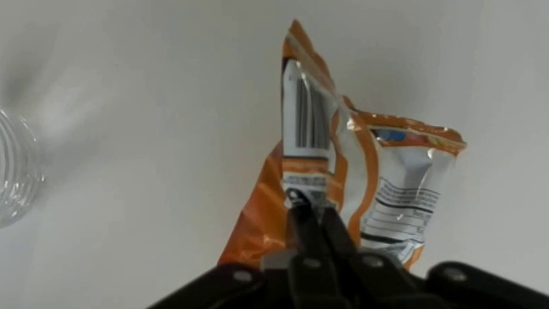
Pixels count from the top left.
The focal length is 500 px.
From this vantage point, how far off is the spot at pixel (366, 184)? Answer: Approx. 195 mm
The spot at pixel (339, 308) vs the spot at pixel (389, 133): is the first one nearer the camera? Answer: Yes
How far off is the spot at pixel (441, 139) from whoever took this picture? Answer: Approx. 211 mm
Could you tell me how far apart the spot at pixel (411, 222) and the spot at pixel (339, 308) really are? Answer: Approx. 113 mm
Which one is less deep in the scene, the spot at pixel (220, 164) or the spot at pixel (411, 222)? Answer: The spot at pixel (411, 222)
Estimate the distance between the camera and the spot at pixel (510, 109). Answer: Approx. 298 mm
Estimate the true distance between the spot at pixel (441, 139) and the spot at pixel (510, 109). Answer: Approx. 111 mm
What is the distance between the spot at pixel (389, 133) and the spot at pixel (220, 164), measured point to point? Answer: Approx. 101 mm
